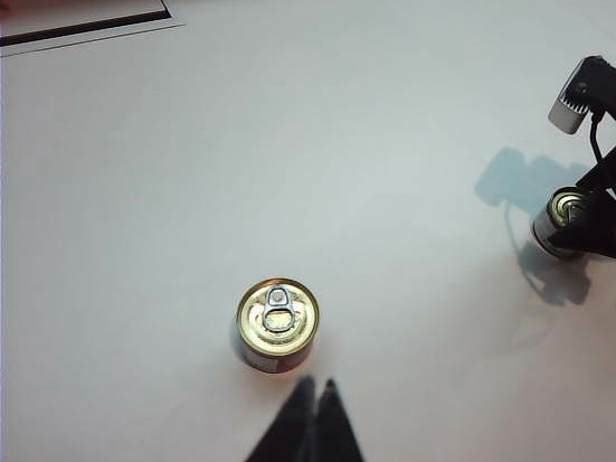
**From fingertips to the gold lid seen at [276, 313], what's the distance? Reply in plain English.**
236 millimeters from the fingertips.

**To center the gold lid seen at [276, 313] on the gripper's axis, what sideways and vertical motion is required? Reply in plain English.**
Move 50 millimeters to the left and 143 millimeters down.

